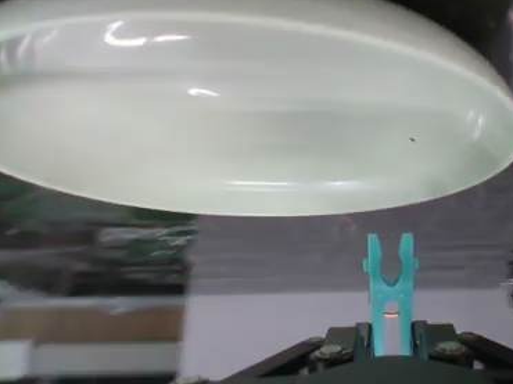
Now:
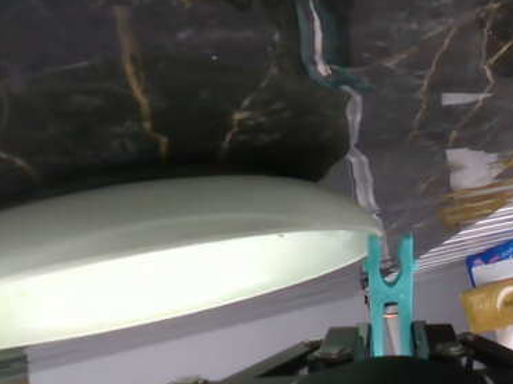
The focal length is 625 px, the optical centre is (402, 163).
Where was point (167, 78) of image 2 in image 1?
out of view
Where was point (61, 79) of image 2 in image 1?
out of view
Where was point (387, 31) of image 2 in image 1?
out of view
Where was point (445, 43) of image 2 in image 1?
out of view
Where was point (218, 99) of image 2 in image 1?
out of view
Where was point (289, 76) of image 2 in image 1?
out of view
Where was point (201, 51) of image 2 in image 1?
out of view
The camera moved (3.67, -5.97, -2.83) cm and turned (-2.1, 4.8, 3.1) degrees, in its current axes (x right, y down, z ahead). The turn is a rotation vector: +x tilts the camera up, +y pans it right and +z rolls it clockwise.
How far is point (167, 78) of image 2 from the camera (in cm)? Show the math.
Same point in image 1: out of view, so can't triangulate
Depth ≈ 14.9 cm
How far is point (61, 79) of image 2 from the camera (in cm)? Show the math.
Same point in image 1: out of view, so can't triangulate
Depth ≈ 13.8 cm
